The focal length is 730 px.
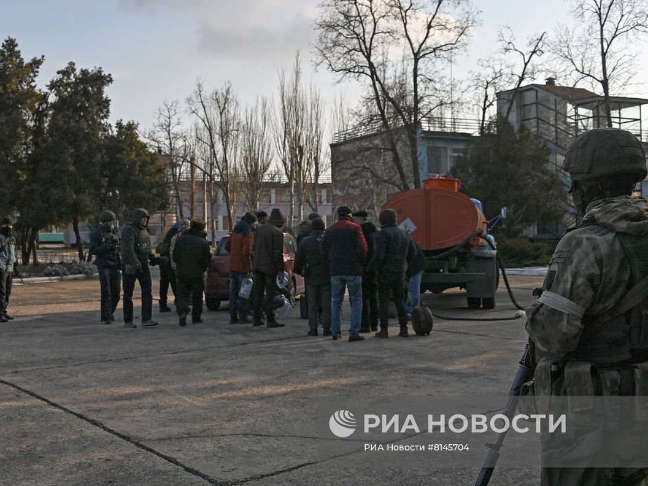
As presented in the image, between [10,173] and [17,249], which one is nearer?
[10,173]

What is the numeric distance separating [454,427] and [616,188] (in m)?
3.18

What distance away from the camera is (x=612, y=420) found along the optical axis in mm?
2442

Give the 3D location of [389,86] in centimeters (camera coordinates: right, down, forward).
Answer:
(286, -684, 3202)

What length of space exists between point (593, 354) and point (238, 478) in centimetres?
252

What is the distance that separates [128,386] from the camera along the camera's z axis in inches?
272

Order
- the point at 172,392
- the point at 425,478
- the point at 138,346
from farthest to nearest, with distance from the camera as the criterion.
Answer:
the point at 138,346
the point at 172,392
the point at 425,478

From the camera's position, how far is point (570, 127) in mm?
38039

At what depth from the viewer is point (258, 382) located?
7017 millimetres

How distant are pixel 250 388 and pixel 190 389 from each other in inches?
22.0

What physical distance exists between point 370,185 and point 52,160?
15.9m

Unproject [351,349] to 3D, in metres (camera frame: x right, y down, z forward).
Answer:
(0.34, 1.31, 9.00)

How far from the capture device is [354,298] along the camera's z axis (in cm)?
974

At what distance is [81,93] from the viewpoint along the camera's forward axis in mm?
28412

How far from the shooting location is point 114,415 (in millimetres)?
5801

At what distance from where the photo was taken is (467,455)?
477 centimetres

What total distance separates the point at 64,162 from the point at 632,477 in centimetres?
2596

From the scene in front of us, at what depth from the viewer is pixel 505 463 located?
4610 mm

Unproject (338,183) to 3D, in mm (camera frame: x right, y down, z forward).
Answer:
(786, -3265, 39833)

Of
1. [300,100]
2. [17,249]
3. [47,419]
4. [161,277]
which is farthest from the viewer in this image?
[300,100]

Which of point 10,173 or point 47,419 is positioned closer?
point 47,419

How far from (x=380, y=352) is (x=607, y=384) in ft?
21.0
